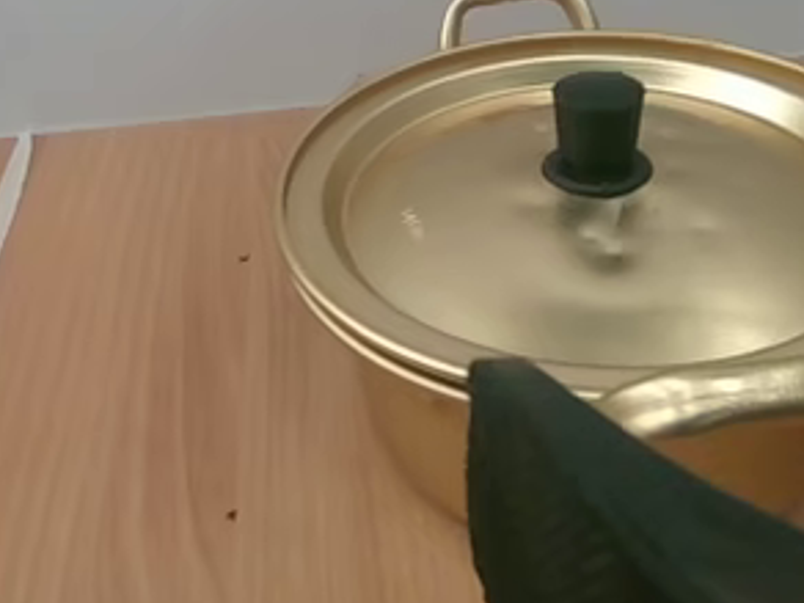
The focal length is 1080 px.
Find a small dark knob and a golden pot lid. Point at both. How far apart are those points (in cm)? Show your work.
Small dark knob: at (596, 161), depth ≈ 27.1 cm
Golden pot lid: at (474, 210), depth ≈ 28.0 cm
Gap in the image plane ≈ 3.2 cm
Depth gap = 28.0 − 27.1 = 0.9 cm
Straight-line distance = √(gap in the image plane² + depth gap²) = √(3.2² + 0.9²) = 3.3 cm
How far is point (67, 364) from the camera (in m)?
0.360
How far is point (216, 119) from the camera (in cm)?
50.1
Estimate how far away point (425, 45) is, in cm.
48.3
